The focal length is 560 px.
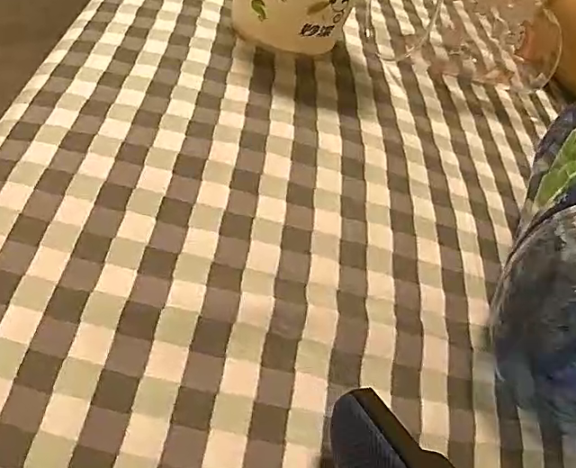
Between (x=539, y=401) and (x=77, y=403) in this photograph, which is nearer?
(x=77, y=403)

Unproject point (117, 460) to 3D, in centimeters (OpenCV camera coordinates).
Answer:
(-3.4, 4.9, 10.9)

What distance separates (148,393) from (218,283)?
0.04 metres

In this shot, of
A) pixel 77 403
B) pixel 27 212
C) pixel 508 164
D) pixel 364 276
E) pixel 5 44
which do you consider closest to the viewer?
pixel 77 403

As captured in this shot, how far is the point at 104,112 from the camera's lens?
18.0 cm

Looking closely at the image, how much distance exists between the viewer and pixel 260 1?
224 mm

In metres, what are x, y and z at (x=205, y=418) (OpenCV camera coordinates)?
(-0.017, 0.043, 0.122)

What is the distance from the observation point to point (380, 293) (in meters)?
0.16

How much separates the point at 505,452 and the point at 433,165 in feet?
0.38

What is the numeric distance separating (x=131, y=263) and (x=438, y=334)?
0.303ft

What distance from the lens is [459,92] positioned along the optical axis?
0.28 metres

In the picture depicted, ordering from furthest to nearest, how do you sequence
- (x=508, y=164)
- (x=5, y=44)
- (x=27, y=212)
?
1. (x=5, y=44)
2. (x=508, y=164)
3. (x=27, y=212)

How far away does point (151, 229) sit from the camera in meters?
0.15

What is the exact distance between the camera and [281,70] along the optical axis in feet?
0.76

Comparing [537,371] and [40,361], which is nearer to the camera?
[40,361]

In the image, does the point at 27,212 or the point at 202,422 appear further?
the point at 27,212

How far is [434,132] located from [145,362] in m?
0.17

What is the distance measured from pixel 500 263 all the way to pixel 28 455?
16.5 centimetres

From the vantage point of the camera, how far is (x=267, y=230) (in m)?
0.17

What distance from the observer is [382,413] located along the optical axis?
0.11 m

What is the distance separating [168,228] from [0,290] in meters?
0.05

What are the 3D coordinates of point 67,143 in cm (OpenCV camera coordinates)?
(-6.9, -2.9, 16.4)

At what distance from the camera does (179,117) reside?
0.621 feet
